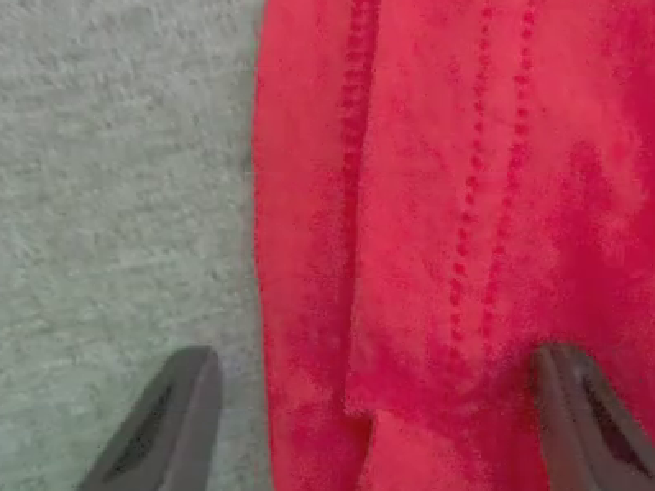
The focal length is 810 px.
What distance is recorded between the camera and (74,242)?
9.8cm

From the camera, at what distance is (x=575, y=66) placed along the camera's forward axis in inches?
4.10

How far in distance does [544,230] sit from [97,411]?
5.9 cm

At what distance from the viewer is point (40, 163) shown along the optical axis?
0.325 ft

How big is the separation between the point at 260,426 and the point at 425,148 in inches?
1.57

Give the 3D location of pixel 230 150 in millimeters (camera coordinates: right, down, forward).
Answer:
(-12, -12, 101)

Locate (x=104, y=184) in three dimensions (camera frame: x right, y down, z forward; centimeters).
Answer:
(-2.7, -0.7, 9.9)

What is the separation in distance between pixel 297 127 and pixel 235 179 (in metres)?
0.010

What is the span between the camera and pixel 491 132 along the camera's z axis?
101mm

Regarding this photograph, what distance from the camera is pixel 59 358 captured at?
95 mm

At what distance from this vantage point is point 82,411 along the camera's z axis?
0.094 metres

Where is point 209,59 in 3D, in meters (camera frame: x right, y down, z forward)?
(-0.015, -0.023, 0.103)

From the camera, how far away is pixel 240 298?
98 mm

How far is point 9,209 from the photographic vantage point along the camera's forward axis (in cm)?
9.8

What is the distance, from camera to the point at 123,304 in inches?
3.81

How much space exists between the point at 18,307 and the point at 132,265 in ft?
0.047
